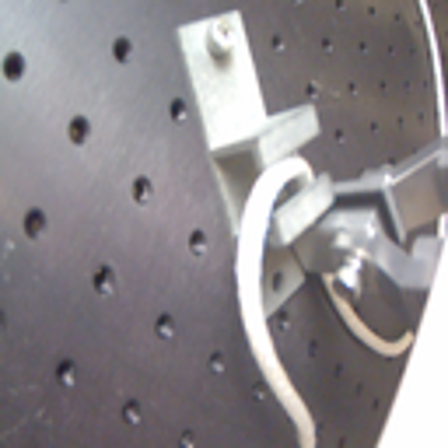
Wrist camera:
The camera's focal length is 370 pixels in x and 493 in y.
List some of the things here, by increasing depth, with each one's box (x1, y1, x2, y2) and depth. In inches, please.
- silver metal bracket: [178, 10, 332, 315], 4.3 in
- silver screw: [206, 18, 234, 60], 4.7 in
- white cable: [322, 273, 413, 357], 7.6 in

